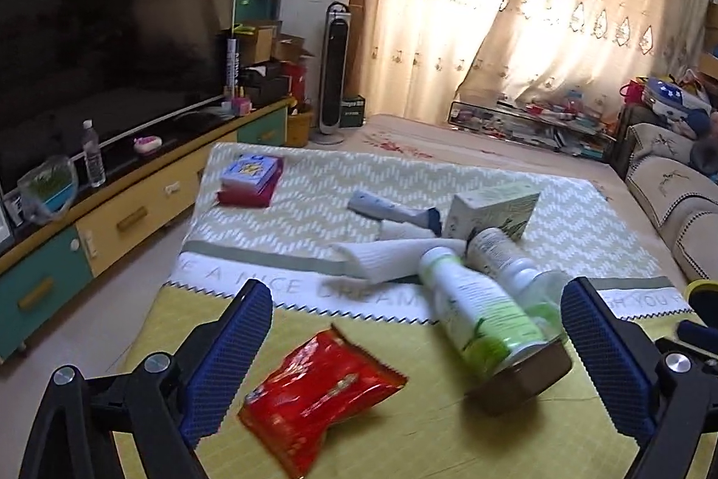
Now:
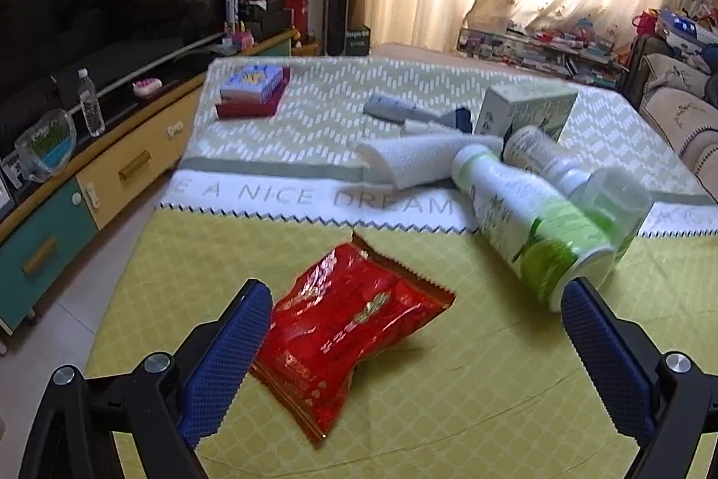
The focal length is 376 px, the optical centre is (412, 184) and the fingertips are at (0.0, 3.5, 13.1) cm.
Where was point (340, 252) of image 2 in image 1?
[320, 338]
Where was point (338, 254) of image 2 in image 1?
[318, 339]
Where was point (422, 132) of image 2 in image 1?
[395, 234]
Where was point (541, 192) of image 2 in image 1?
[489, 294]
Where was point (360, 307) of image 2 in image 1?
[334, 384]
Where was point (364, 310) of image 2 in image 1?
[336, 386]
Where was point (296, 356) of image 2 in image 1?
[282, 418]
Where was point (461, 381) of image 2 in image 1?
[413, 443]
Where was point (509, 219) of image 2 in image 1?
[460, 317]
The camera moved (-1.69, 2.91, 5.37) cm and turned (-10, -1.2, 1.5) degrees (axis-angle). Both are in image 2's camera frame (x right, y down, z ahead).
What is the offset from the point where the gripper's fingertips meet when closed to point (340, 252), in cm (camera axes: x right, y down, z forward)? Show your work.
Same point in image 1: (320, 338)
Lens distortion: too large to triangulate
Depth ≈ 21.8 cm
Right of the camera ≈ -4.2 cm
Down from the camera ≈ 4.1 cm
From the fingertips = (right, down, depth) - fingertips = (-4.2, 4.1, 21.8) - (0.0, 3.5, 13.1) = (-4.2, 0.6, 8.7) cm
Between the fingers? no
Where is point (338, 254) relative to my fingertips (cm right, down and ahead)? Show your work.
Same point in image 1: (318, 339)
Lens distortion: too large to triangulate
Depth ≈ 21.7 cm
Right of the camera ≈ -4.4 cm
Down from the camera ≈ 4.2 cm
From the fingertips = (right, down, depth) - fingertips = (-4.4, 4.2, 21.7) - (0.0, 3.5, 13.1) = (-4.4, 0.7, 8.6) cm
Between the fingers? no
